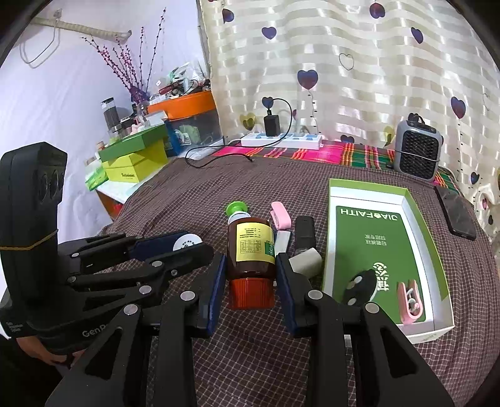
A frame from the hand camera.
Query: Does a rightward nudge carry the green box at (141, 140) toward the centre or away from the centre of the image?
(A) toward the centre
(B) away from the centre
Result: A
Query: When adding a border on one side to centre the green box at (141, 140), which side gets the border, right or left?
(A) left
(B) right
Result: A
